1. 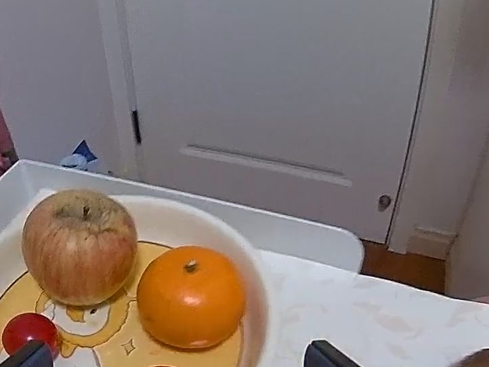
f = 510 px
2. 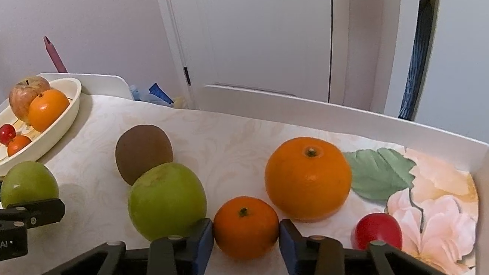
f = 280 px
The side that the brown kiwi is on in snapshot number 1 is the right.
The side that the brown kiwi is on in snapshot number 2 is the left.
